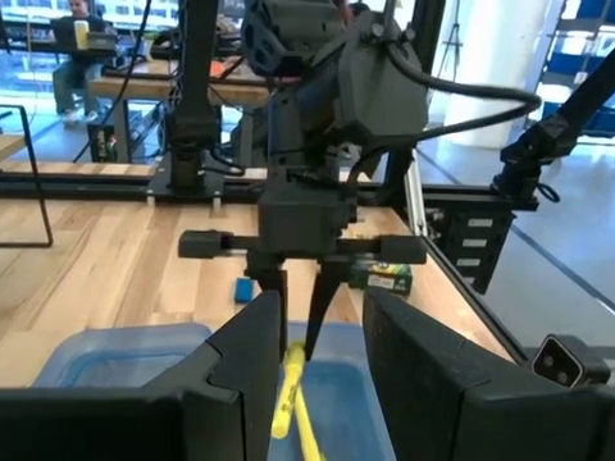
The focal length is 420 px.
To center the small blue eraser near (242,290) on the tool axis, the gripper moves 57 millimetres to the left and 168 millimetres down.
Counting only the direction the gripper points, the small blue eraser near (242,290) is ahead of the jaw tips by 333 millimetres.
